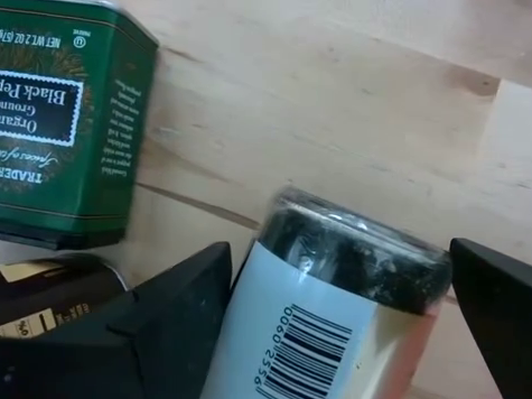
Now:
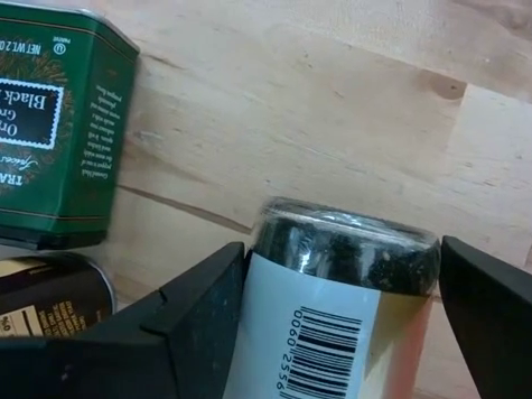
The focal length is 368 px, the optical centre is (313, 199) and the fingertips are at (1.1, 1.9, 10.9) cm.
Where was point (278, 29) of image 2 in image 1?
[302, 22]
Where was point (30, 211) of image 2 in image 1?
[50, 210]
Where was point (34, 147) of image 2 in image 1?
[53, 144]
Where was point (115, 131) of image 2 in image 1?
[135, 128]
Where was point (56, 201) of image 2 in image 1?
[75, 199]
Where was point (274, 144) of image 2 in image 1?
[296, 141]
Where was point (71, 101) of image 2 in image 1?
[90, 96]
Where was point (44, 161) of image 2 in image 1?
[63, 159]
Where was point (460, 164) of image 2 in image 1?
[492, 164]
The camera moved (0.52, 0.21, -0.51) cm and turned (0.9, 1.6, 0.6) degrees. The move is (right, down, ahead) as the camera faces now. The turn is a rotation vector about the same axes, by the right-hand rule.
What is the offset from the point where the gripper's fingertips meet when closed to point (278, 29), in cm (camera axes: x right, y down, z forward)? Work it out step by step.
Same point in image 1: (302, 22)
Lens distortion: small
With the camera's turn undone = (302, 22) rotated by (-0.9, -1.6, -0.6) degrees = (290, 29)
Parallax in x = 290 - 278 = 12 px
Pixels from centre = 290 - 313 = -23 px
Depth = (focal length × move right - pixels from centre × move ahead) / parallax = (368 × 0.52 - (-23) × (-0.51)) / 12 = (191.36 - 11.73) / 12 = 179.63 / 12 = 15.0 cm
Right of the camera = (x - centre x) × depth / focal length = (278 - 313) × 15.0 / 368 = -1.4 cm
Down from the camera = (y - centre y) × depth / focal length = (29 - 199) × 15.0 / 368 = -6.9 cm
From the fingertips = (right, down, depth) - fingertips = (-1.4, -6.9, 15.0) - (1.1, 1.9, 10.9) = (-2.5, -8.8, 4.1) cm
Between the fingers? no
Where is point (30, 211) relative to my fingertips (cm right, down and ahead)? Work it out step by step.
Same point in image 1: (50, 210)
Lens distortion: small
With the camera's turn undone = (50, 210) rotated by (-0.9, -1.6, -0.6) degrees = (34, 219)
Parallax in y = 219 - 211 = 8 px, too small to triangulate
Depth by eye ≈ 11.5 cm
Right of the camera ≈ -9.0 cm
Down from the camera ≈ 0.4 cm
From the fingertips = (right, down, depth) - fingertips = (-9.0, 0.4, 11.5) - (1.1, 1.9, 10.9) = (-10.1, -1.5, 0.6) cm
Between the fingers? no
